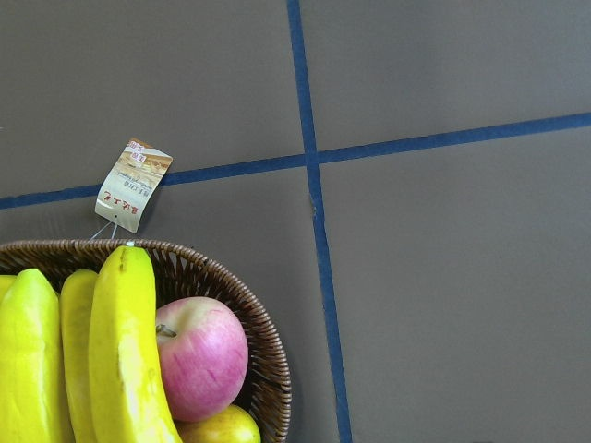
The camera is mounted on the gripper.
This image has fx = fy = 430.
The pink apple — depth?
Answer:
around 0.28 m
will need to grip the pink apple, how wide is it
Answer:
around 0.06 m
